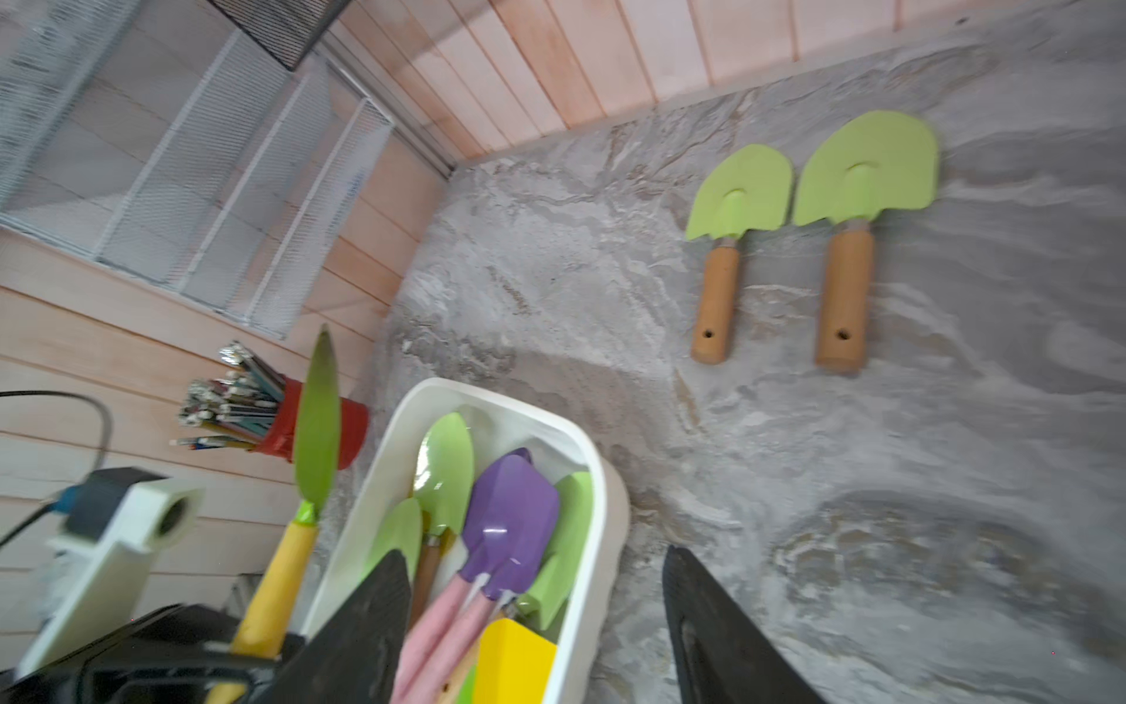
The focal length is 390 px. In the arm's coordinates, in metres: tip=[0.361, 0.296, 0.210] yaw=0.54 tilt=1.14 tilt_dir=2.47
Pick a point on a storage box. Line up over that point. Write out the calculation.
Storage box: at (617, 519)
Where the gripper would land: (747, 595)
Gap right in the picture ~ -0.054 m
Gap up in the picture ~ 0.037 m
Picture right, in the arm's axes = (cos(yaw), sin(yaw)) = (cos(0.54), sin(0.54)) = (0.858, 0.514)
Picture up, in the arm's axes = (-sin(yaw), cos(yaw)) = (-0.514, 0.858)
Move = gap right * picture right + gap up * picture up = -0.054 * (0.858, 0.514) + 0.037 * (-0.514, 0.858) = (-0.065, 0.004) m
Target = tip + move = (0.361, 0.296) + (-0.065, 0.004) = (0.296, 0.300) m
Distance to move = sqrt((-0.065)**2 + 0.004**2) = 0.065 m
Lined up to begin with (within 0.02 m)? 0.065 >= 0.02, so no
